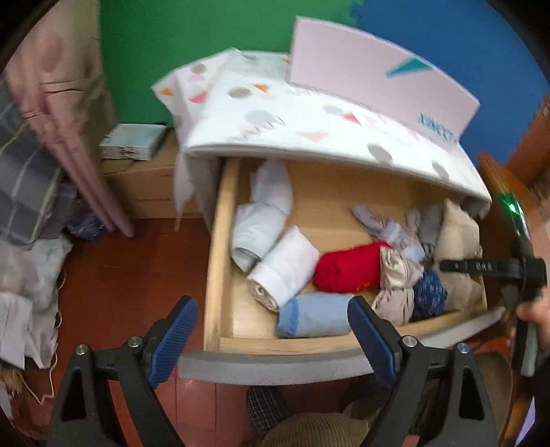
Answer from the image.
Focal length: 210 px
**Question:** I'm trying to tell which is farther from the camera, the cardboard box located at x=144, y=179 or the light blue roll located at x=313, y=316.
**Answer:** cardboard box

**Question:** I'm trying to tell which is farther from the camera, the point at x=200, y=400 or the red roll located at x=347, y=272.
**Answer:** point at x=200, y=400

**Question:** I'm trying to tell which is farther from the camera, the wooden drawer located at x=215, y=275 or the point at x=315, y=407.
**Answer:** point at x=315, y=407

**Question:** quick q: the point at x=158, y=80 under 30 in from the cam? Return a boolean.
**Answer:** true

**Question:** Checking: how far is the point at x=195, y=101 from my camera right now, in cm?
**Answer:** 33.8

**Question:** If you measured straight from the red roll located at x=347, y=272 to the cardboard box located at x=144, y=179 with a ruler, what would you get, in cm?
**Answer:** 51.6

